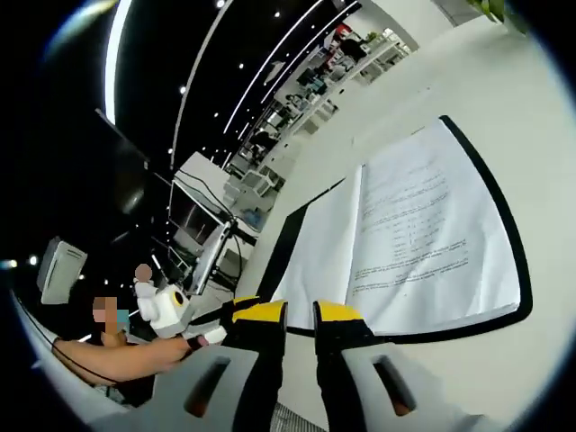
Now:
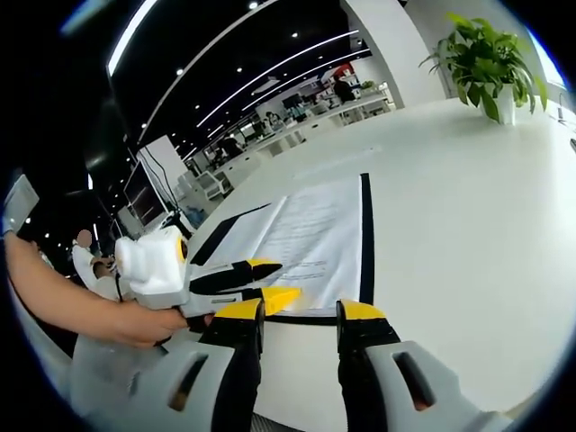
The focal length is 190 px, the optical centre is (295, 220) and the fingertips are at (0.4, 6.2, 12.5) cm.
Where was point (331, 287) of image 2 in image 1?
[486, 279]
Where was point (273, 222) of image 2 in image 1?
[360, 202]
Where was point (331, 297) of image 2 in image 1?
[492, 294]
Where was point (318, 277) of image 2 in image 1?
[461, 267]
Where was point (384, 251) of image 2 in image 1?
[523, 212]
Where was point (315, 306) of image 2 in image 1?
[474, 311]
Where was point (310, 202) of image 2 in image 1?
[400, 165]
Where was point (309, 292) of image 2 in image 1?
[456, 293]
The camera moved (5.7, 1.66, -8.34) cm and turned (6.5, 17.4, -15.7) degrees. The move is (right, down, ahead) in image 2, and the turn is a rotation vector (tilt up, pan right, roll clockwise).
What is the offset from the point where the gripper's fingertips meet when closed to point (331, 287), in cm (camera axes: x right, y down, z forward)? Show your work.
Match in image 1: (486, 279)
Lens distortion: too large to triangulate
Estimated depth ≈ 19.1 cm
Right of the camera ≈ 3.8 cm
Down from the camera ≈ 7.1 cm
From the fingertips = (right, down, depth) - fingertips = (3.8, 7.1, 19.1) - (0.4, 6.2, 12.5) = (3.4, 0.9, 6.6) cm
Between the fingers? no
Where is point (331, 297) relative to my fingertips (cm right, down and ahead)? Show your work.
Match in image 1: (492, 294)
Lens distortion: too large to triangulate
Estimated depth ≈ 18.1 cm
Right of the camera ≈ 3.7 cm
Down from the camera ≈ 7.9 cm
From the fingertips = (right, down, depth) - fingertips = (3.7, 7.9, 18.1) - (0.4, 6.2, 12.5) = (3.3, 1.7, 5.6) cm
Between the fingers? no
